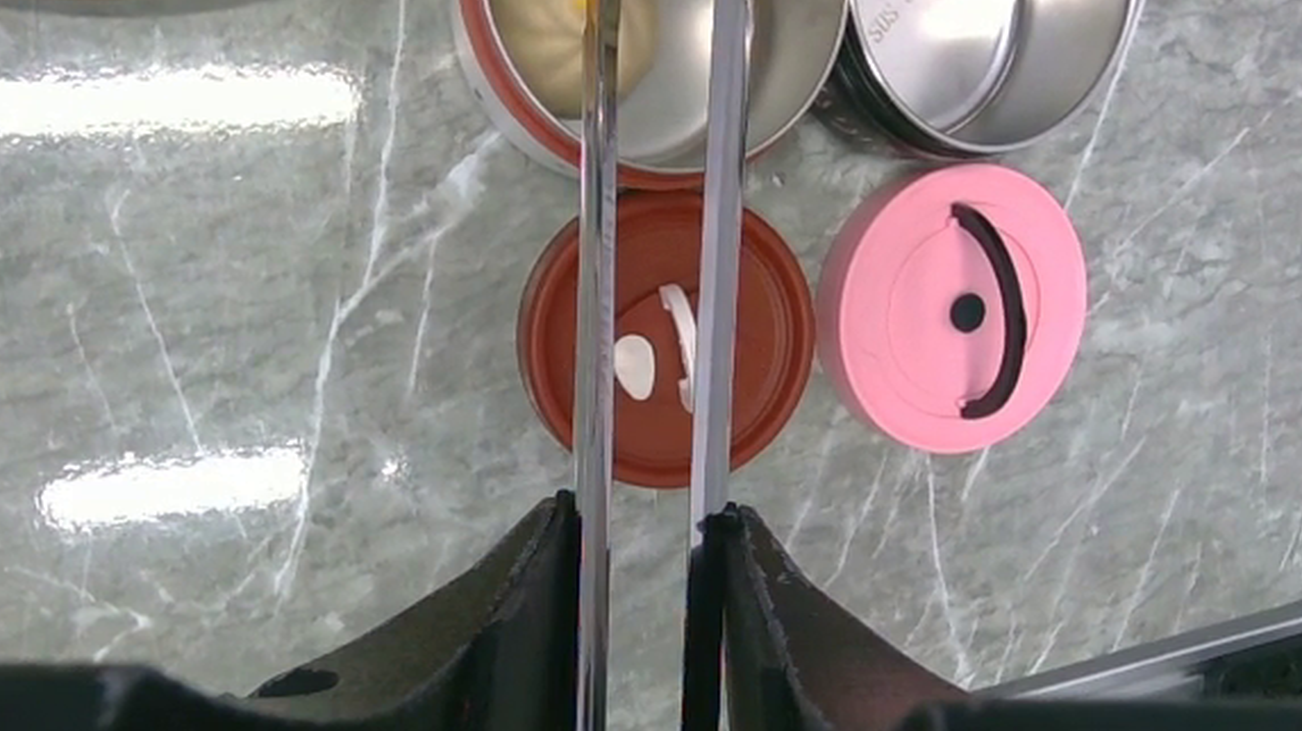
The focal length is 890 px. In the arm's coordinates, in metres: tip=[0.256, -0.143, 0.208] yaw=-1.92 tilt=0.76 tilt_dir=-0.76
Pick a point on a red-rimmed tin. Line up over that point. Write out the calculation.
Red-rimmed tin: pixel (800, 23)
Spot straight below the gripper: (491, 361)
Error right in the image ~ 0.092 m
Error up in the image ~ 0.113 m
Image right, in the arm's axes = (cos(yaw), sin(yaw)) = (cos(-1.92), sin(-1.92)) = (-0.342, -0.940)
Image up, in the arm's axes = (-sin(yaw), cos(yaw)) = (0.940, -0.342)
Move = error right * image right + error up * image up = 0.092 * (-0.342, -0.940) + 0.113 * (0.940, -0.342) = (0.075, -0.125) m
Goal = tip + move = (0.256, -0.143) + (0.075, -0.125) = (0.331, -0.268) m
Distance to move = sqrt(0.075**2 + (-0.125)**2) = 0.146 m
Lined up before moving (within 0.02 m)? 0.146 >= 0.02, so no
